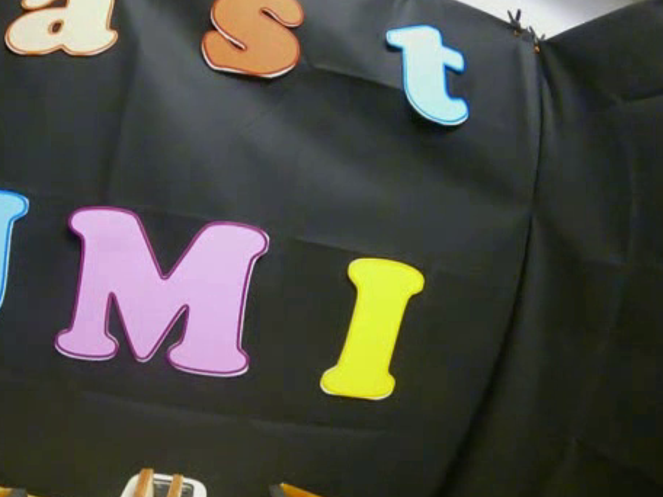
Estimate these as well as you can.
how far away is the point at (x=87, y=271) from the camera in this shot 73.0 cm
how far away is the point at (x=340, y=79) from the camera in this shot 88.7 cm
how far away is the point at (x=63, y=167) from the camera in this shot 73.3 cm
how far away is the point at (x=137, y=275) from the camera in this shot 75.5 cm
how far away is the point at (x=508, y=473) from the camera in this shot 90.7 cm
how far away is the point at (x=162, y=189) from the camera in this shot 78.0 cm
